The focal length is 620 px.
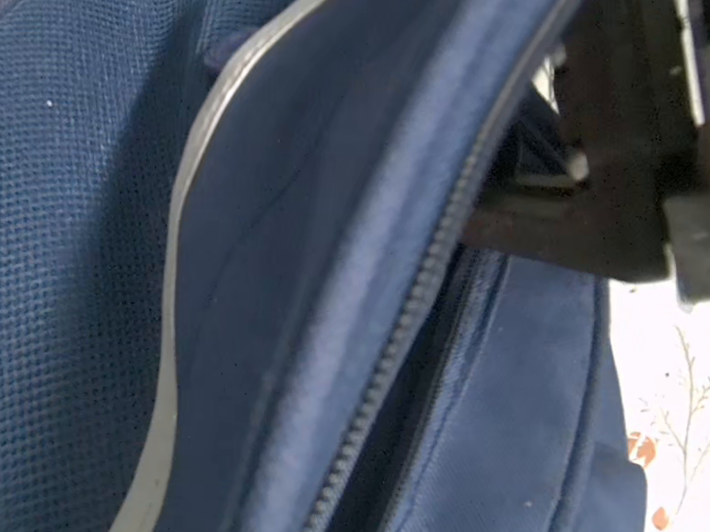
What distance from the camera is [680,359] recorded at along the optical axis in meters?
0.283

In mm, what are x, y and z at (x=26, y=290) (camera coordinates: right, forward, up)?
(-72, 125, -4)

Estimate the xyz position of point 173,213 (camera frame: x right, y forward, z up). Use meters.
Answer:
(-0.043, 0.144, 0.012)

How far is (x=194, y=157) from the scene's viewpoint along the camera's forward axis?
5.79 inches

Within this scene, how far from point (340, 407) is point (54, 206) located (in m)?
0.093

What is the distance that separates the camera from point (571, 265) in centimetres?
14.8

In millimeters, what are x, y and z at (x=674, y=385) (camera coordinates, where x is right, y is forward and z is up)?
(119, 279, -46)

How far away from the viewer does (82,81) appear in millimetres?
153

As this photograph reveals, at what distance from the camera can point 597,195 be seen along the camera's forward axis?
0.144m

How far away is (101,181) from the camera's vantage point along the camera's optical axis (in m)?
0.144

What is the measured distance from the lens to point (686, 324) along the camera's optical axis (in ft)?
0.948

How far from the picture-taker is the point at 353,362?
8.1cm

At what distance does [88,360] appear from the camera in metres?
0.126

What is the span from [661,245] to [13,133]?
13.9 cm
